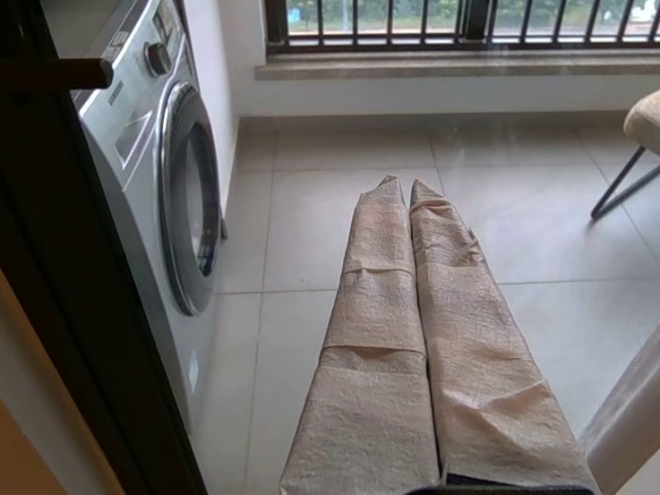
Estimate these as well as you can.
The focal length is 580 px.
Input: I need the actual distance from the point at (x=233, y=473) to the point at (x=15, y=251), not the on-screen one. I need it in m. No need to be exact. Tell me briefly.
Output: Roughly 0.9 m in a straight line.
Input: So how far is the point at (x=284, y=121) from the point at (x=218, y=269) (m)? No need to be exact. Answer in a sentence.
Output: I'd say 0.8 m.
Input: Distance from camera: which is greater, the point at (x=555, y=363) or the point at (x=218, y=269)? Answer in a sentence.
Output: It's the point at (x=218, y=269).
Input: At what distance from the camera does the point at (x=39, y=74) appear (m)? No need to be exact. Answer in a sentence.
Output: The point at (x=39, y=74) sits about 0.4 m away.
